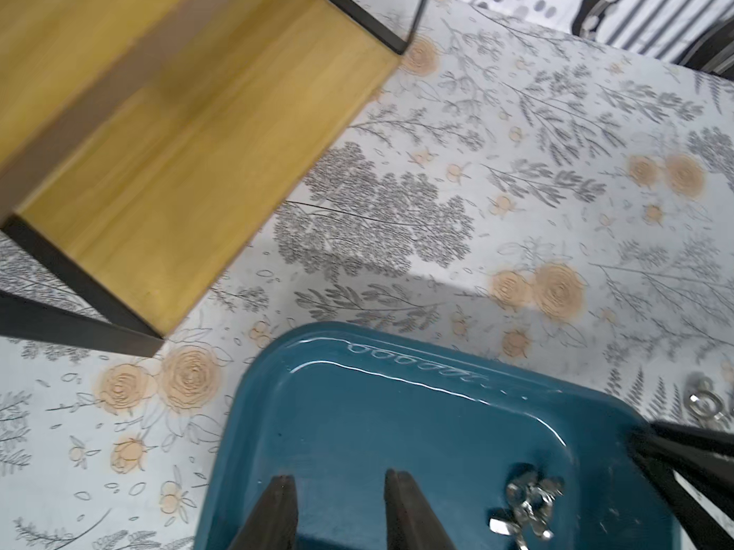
From the lens, the spot at pixel (607, 164) is about 13.0 inches away.
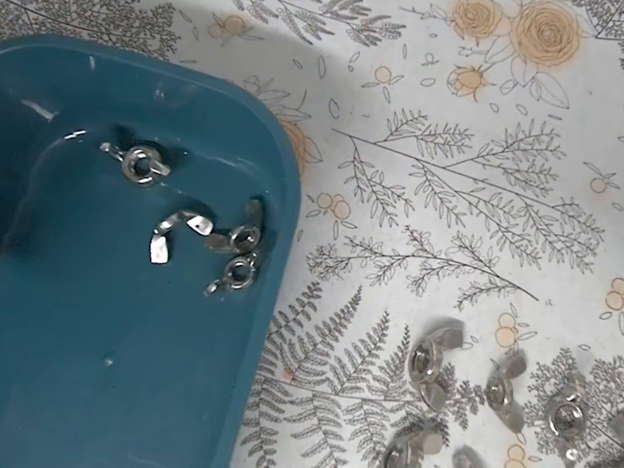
From the lens, the spot at pixel (307, 373) is about 10.8 inches away.
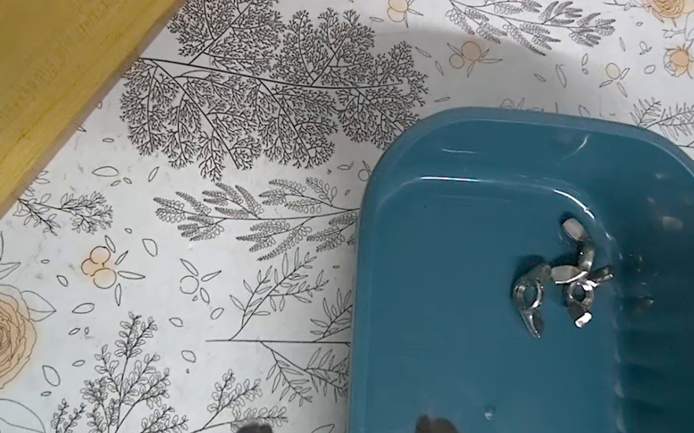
From the lens, the spot at pixel (654, 97) is about 11.7 inches away.
